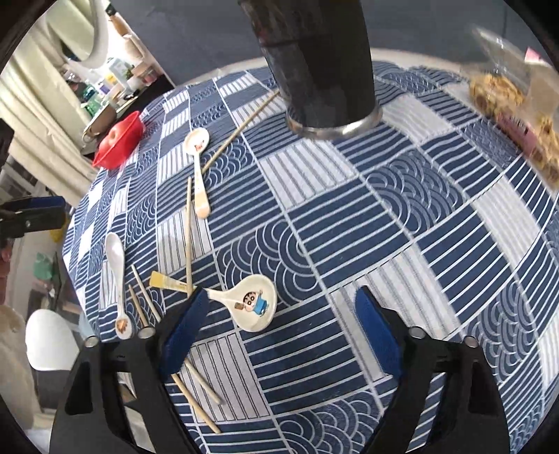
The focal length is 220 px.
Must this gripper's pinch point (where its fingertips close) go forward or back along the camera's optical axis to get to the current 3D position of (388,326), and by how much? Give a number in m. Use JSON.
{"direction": "back", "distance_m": 0.055}

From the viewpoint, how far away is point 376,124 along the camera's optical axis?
0.19 metres

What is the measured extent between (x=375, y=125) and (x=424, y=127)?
0.06m

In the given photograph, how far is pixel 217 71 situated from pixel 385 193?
0.60 meters

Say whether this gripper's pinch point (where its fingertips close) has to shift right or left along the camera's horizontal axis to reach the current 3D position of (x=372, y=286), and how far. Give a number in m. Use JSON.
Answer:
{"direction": "right", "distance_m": 0.063}

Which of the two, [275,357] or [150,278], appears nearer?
[275,357]

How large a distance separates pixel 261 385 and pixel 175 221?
190 mm

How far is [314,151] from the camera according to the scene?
20.2cm

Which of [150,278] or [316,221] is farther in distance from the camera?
[150,278]

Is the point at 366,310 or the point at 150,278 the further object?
the point at 150,278

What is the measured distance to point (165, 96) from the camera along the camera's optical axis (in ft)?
1.62

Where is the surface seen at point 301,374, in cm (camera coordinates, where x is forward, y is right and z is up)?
(12.3, 1.6, -9.7)

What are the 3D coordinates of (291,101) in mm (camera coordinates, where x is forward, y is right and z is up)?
(186, 13, 130)

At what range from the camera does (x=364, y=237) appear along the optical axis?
5.94 inches

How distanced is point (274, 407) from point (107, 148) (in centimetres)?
58.6

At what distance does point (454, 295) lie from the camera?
0.11 meters

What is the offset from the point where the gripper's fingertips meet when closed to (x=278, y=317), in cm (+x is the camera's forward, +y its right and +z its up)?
(1.7, -0.1, -2.5)

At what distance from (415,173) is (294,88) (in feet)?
0.44

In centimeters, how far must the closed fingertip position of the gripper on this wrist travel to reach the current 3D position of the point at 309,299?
2.8

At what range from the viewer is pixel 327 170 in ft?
0.61

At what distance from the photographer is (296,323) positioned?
0.461 feet

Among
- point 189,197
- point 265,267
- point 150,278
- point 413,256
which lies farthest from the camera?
point 189,197

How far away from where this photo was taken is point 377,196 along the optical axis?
0.16m

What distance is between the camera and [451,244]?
12.3cm

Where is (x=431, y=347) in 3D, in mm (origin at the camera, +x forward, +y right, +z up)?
(56, 57, -43)

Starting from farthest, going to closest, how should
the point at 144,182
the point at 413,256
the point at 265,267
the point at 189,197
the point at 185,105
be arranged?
the point at 185,105 → the point at 144,182 → the point at 189,197 → the point at 265,267 → the point at 413,256

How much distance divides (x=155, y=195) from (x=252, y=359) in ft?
0.82
